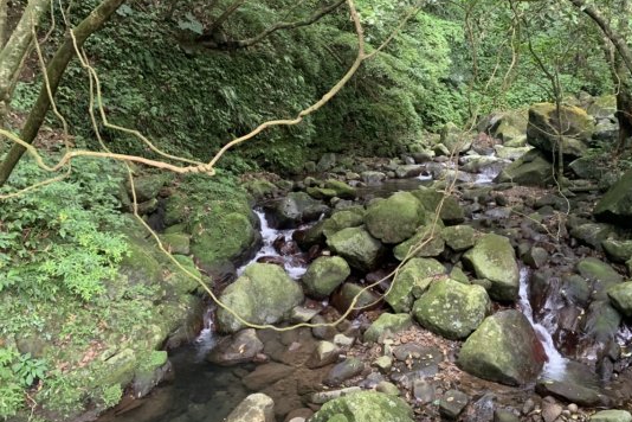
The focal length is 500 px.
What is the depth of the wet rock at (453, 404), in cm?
502.0
